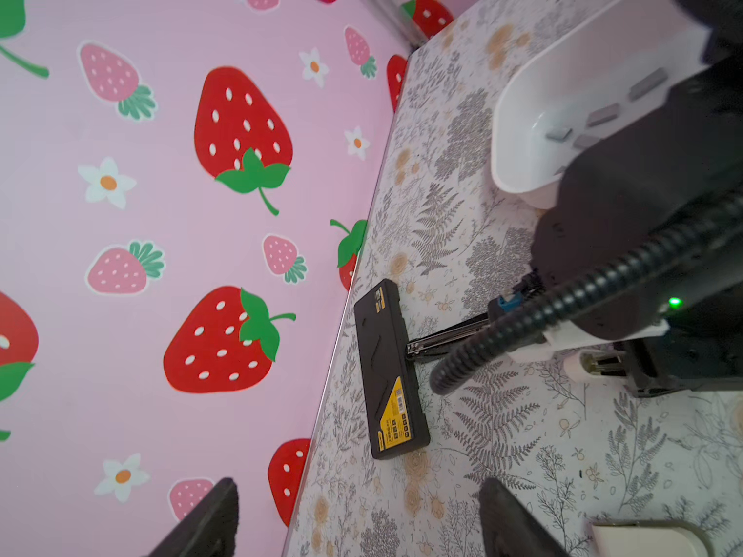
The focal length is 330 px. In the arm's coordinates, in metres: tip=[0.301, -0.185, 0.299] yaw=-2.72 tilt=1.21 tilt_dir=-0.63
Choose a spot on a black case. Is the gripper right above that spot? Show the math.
Black case: pixel (389, 373)
Going straight down, the gripper lands at: (655, 489)
Error right in the picture ≈ -0.255 m
Error up in the picture ≈ 0.140 m
Picture right, in the arm's axes = (cos(yaw), sin(yaw)) = (cos(-2.72), sin(-2.72)) = (-0.912, -0.409)
Picture up, in the arm's axes = (-sin(yaw), cos(yaw)) = (0.409, -0.912)
Move = error right × picture right + error up × picture up = -0.255 × (-0.912, -0.409) + 0.140 × (0.409, -0.912) = (0.290, -0.023) m
New position = tip + move = (0.301, -0.185) + (0.290, -0.023) = (0.591, -0.208) m
Length of the move = √(0.290² + (-0.023)²) = 0.291 m
Lined up (within 0.02 m)? 0.291 ≥ 0.02, so no
